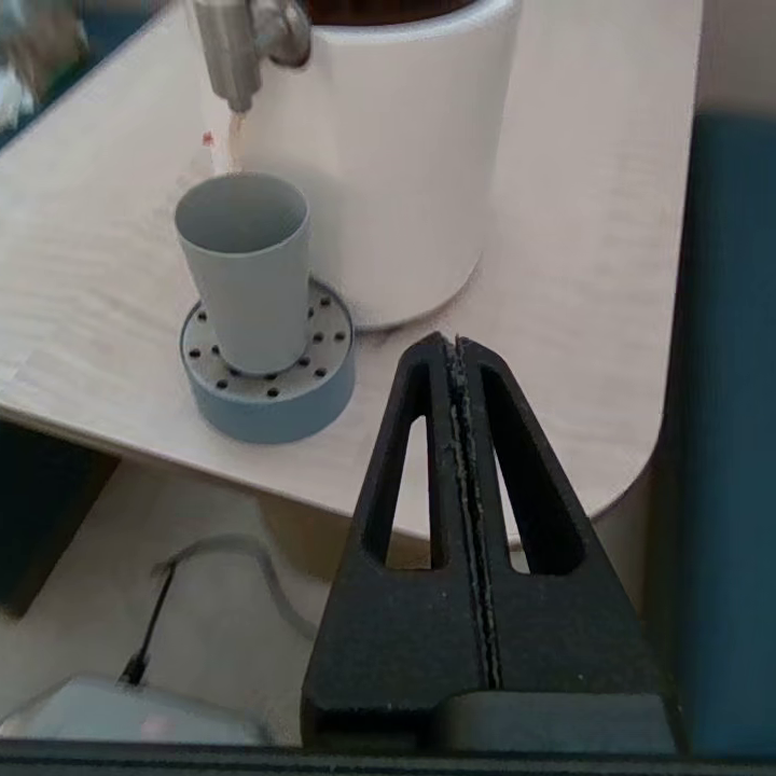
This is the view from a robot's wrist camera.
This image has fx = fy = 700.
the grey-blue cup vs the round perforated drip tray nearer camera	The grey-blue cup
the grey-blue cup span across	69 millimeters
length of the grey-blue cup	126 millimeters
